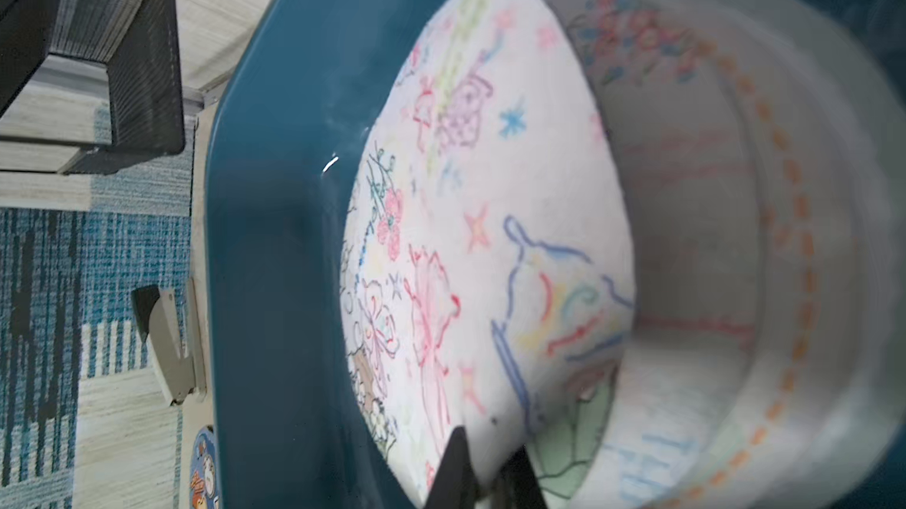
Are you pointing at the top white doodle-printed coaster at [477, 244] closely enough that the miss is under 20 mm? no
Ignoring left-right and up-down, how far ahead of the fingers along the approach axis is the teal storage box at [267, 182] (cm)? 15.9
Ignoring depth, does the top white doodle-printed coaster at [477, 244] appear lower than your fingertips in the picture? no
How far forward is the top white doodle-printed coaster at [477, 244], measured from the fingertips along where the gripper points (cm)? 1.5
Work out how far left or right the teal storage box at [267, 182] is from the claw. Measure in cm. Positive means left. 13.1
